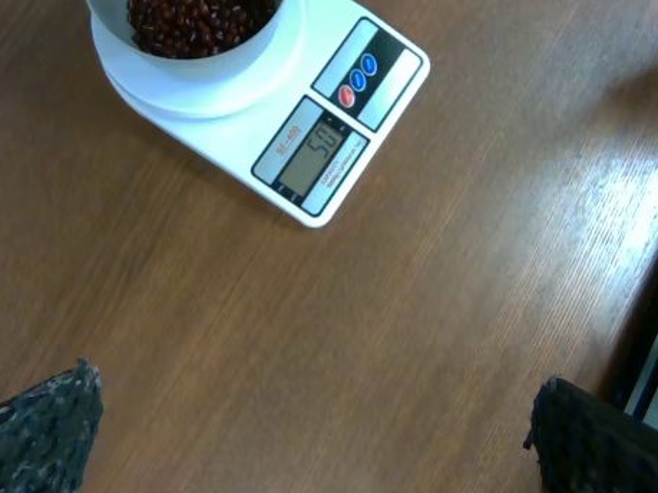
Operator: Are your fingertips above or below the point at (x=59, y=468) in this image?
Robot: above
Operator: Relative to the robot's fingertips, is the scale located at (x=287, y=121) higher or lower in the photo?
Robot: higher
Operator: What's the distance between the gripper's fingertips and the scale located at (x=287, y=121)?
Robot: around 9.8 in
